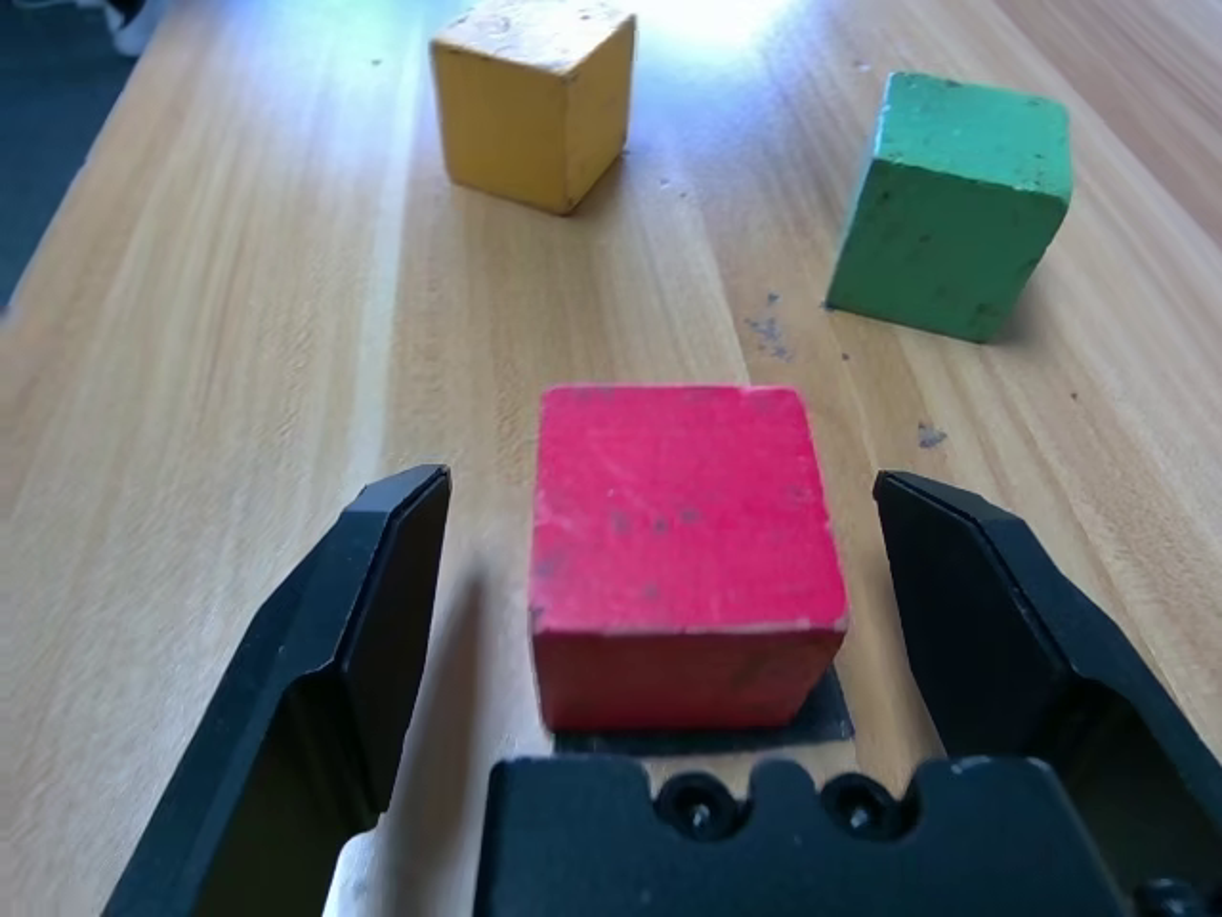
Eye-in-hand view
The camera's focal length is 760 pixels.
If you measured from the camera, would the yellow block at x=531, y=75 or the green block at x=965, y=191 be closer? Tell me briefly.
the green block

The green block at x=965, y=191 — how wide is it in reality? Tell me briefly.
I'd say 39 millimetres.

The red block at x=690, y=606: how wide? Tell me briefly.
About 38 millimetres, judging by the image.

